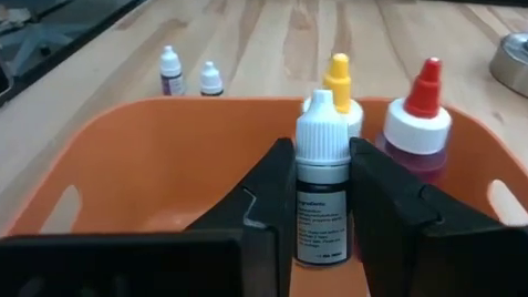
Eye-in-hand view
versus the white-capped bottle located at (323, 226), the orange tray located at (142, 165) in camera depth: farther
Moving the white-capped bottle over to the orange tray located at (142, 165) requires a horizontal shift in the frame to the left.
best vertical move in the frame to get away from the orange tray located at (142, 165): up
